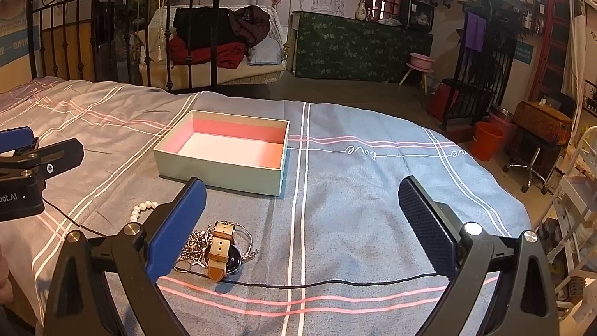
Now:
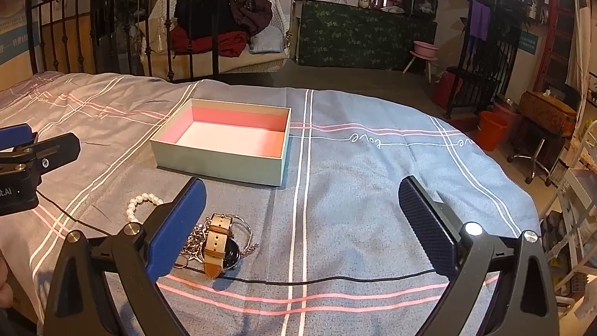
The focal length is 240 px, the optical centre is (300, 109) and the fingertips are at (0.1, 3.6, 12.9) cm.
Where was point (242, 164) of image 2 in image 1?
[241, 174]
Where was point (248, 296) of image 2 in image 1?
[249, 298]
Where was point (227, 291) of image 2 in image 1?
[229, 294]
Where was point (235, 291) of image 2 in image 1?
[236, 294]
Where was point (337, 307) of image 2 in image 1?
[334, 309]
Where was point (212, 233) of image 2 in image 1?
[216, 239]
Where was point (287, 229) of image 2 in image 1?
[285, 236]
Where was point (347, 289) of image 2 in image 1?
[343, 292]
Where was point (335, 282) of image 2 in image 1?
[332, 285]
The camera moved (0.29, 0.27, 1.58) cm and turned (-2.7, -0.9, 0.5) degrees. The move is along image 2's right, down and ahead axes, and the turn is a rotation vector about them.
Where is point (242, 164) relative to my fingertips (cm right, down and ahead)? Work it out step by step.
In image 1: (241, 174)
Lens distortion: small
Without the rotation = (241, 174) rotated by (2.7, 0.9, -0.5) degrees = (246, 162)
Parallax in x = 246 - 242 = 4 px, too small to triangulate
Depth ≈ 30.5 cm
Right of the camera ≈ -7.7 cm
Down from the camera ≈ 7.3 cm
Offset = (right, down, depth) - fingertips = (-7.7, 7.3, 30.5) - (0.1, 3.6, 12.9) = (-7.8, 3.7, 17.6) cm
Between the fingers? no
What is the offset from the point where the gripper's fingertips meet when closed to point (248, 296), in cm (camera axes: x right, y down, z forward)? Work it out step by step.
In image 1: (249, 298)
Lens distortion: too large to triangulate
Depth ≈ 16.4 cm
Right of the camera ≈ -4.7 cm
Down from the camera ≈ 16.8 cm
Offset = (right, down, depth) - fingertips = (-4.7, 16.8, 16.4) - (0.1, 3.6, 12.9) = (-4.8, 13.2, 3.5) cm
Between the fingers? no
